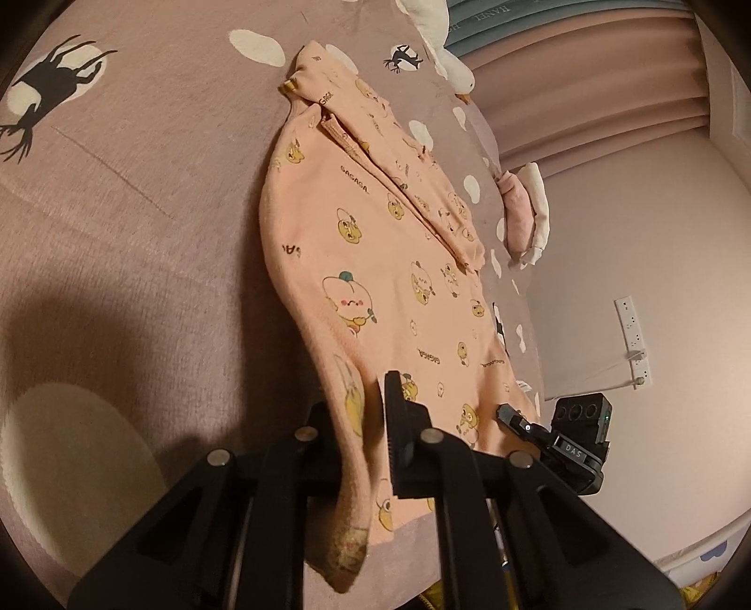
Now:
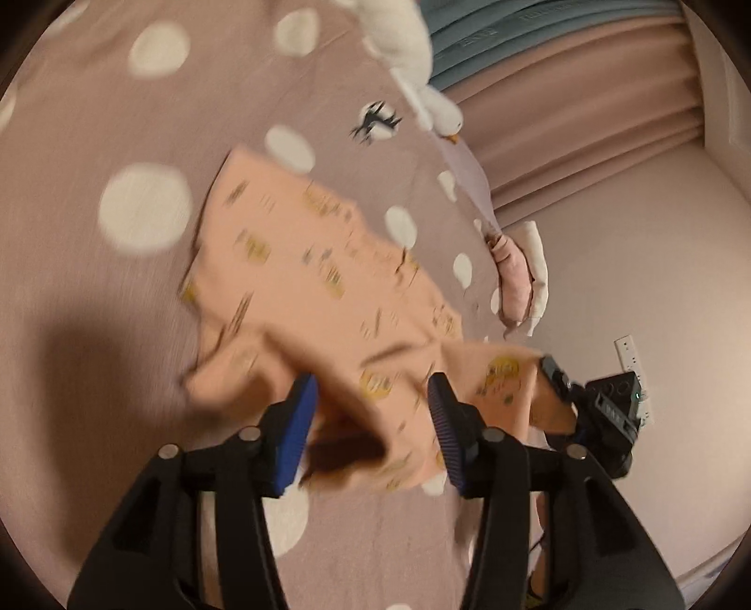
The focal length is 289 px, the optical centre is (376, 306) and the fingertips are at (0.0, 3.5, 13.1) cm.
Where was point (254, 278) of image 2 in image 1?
[334, 90]
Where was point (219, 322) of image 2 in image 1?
[308, 101]
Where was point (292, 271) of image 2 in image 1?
[352, 108]
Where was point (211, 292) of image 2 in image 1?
[308, 83]
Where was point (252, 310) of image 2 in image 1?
[332, 100]
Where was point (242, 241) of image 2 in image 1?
[324, 75]
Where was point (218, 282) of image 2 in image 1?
[313, 81]
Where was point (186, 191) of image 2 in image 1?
[282, 50]
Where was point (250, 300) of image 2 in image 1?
[331, 97]
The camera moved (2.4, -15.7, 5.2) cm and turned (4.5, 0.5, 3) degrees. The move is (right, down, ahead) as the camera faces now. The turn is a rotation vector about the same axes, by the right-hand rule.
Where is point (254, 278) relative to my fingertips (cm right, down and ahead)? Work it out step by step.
Match in image 1: (334, 90)
Lens distortion: too large to triangulate
Estimated depth ≈ 16.3 cm
Right of the camera ≈ -7.4 cm
Down from the camera ≈ -1.7 cm
From the fingertips = (right, down, depth) - fingertips = (-7.4, -1.7, 16.3) - (0.0, 3.5, 13.1) = (-7.4, -5.2, 3.2) cm
Is that point where the fingertips would close? no
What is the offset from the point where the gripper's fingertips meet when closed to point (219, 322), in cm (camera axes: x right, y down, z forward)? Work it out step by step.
Match in image 1: (308, 101)
Lens distortion: too large to triangulate
Estimated depth ≈ 14.7 cm
Right of the camera ≈ -8.9 cm
Down from the camera ≈ 0.9 cm
From the fingertips = (right, down, depth) - fingertips = (-8.9, 0.9, 14.7) - (0.0, 3.5, 13.1) = (-8.9, -2.6, 1.6) cm
Is that point where the fingertips would close? no
